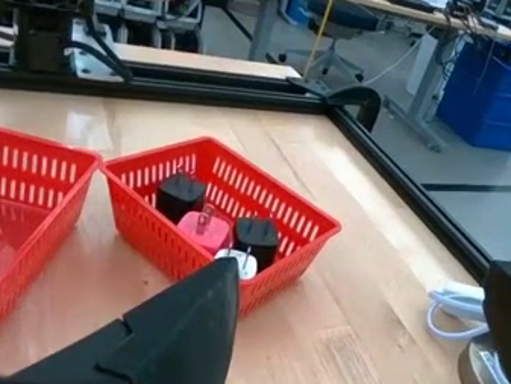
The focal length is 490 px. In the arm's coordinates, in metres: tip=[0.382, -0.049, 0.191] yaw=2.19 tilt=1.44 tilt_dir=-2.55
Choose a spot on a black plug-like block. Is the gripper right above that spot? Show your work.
Black plug-like block: pixel (179, 190)
Going straight down, the gripper lands: below the image
Error right in the image: about -0.083 m
Error up in the image: about 0.248 m
Image right, in the arm's axes = (cos(yaw), sin(yaw)) = (cos(2.19), sin(2.19)) = (-0.580, 0.814)
Image up, in the arm's axes = (-sin(yaw), cos(yaw)) = (-0.814, -0.580)
Move = error right * image right + error up * image up = -0.083 * (-0.580, 0.814) + 0.248 * (-0.814, -0.580) = (-0.154, -0.211) m
Target = tip + move = (0.382, -0.049) + (-0.154, -0.211) = (0.228, -0.260) m
Distance to move = sqrt((-0.154)^2 + (-0.211)^2) = 0.261 m
Lined up (within 0.02 m)? 0.261 >= 0.02, so no
